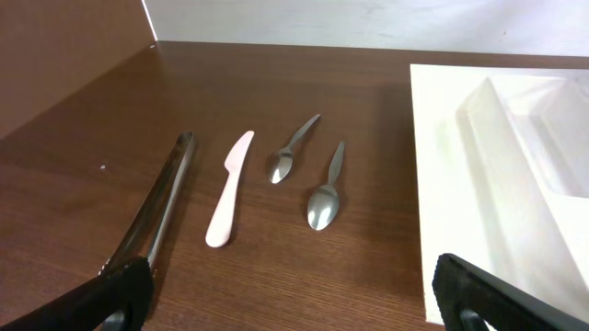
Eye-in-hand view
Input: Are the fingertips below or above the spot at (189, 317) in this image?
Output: above
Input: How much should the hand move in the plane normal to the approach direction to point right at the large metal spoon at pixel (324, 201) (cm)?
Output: 2.7 to the right, 7.8 down
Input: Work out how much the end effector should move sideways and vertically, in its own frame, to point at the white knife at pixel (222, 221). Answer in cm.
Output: 6.8 to the left, 9.7 down
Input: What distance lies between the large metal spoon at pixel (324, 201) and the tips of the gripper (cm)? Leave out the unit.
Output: 18.2
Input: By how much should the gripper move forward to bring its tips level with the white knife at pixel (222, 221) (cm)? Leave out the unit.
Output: 15.8
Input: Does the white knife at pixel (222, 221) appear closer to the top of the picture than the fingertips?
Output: yes
